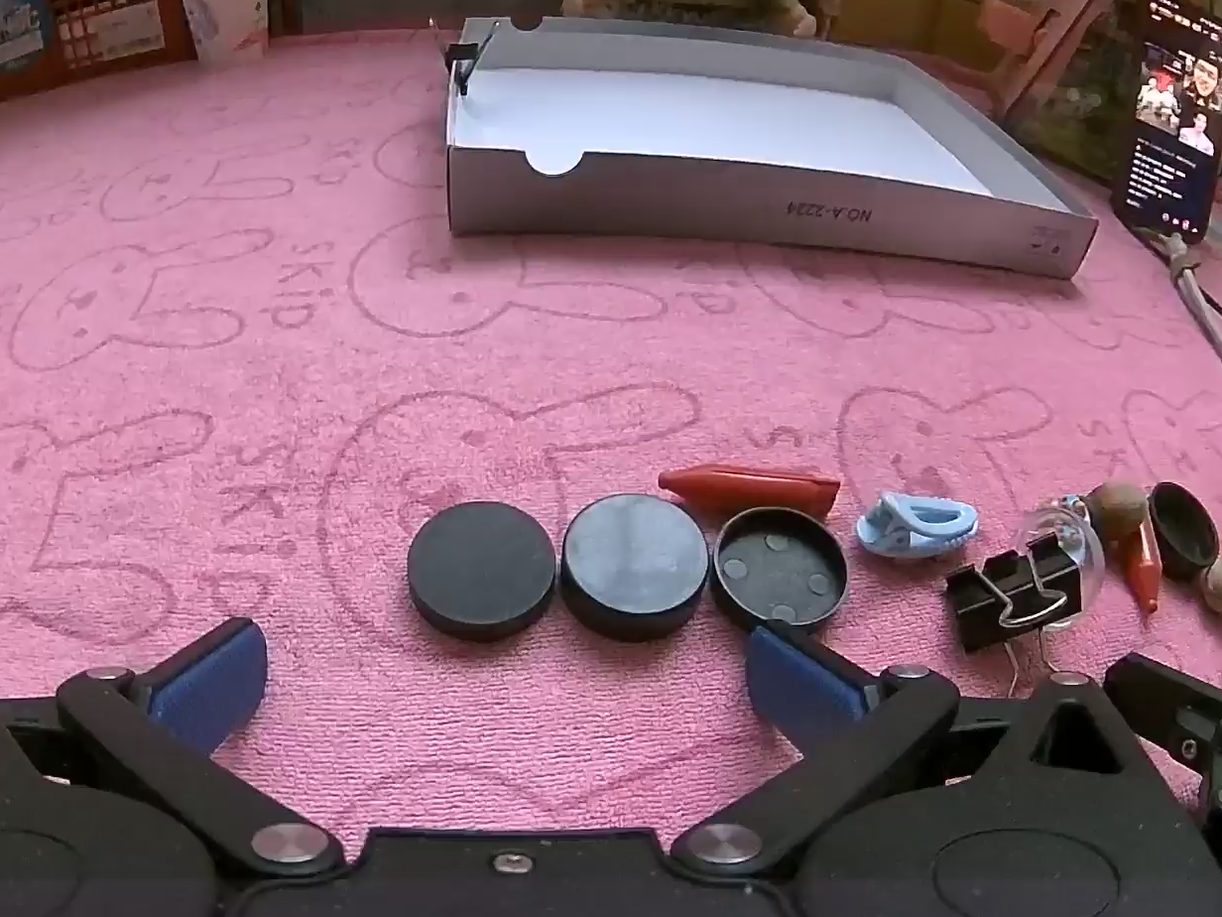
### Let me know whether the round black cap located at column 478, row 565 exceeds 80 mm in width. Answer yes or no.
No.

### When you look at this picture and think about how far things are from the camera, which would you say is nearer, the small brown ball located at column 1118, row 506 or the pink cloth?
small brown ball

